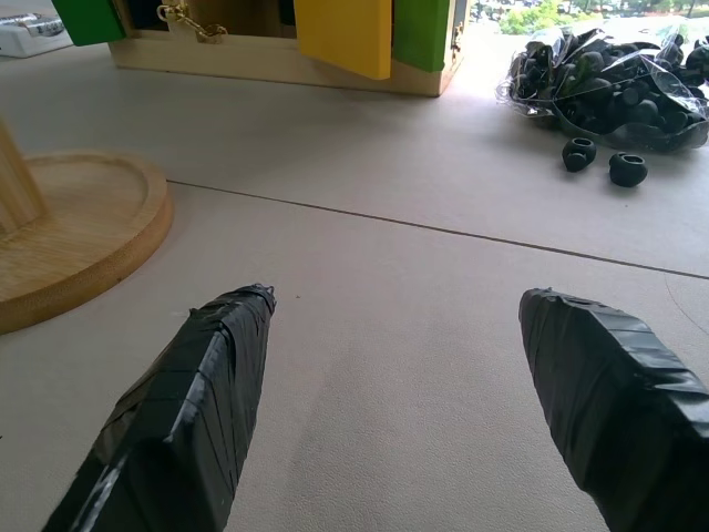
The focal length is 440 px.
Estimate the distance that separates the spot at (630,323) and the spot at (533,50).
1. 29.6 cm 2. 19.2 cm 3. 12.5 cm
1. 29.6 cm
In this image, is the spot at (225,511) over 10 cm away from the camera?
1. Yes 2. No
2. No
depth from camera for the spot at (293,247)
1. 108.2 cm 2. 20.0 cm 3. 61.7 cm 4. 35.1 cm
2. 20.0 cm
Checking: how far is the spot at (424,409) from my camera right now?
1. 13.2 cm 2. 6.8 cm 3. 50.5 cm 4. 25.9 cm
1. 13.2 cm
camera to the spot at (456,44) distance pls
1. 258.8 cm 2. 135.2 cm 3. 70.6 cm 4. 36.9 cm
4. 36.9 cm
How long would a straight line from the spot at (456,44) to the spot at (293,247) be?
1. 27.4 cm 2. 41.1 cm 3. 92.9 cm 4. 61.8 cm
1. 27.4 cm
